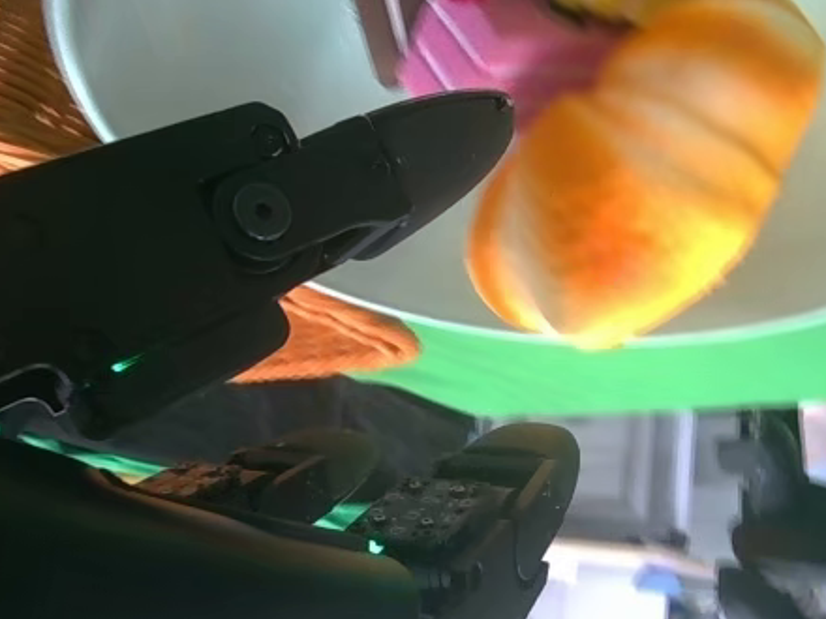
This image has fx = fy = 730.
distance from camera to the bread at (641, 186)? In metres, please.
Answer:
0.159
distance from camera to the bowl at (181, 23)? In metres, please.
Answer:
0.171
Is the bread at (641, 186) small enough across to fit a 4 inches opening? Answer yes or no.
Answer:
Yes
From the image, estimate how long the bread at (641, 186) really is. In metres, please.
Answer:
0.100
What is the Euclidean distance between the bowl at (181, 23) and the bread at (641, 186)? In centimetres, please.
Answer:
11.4
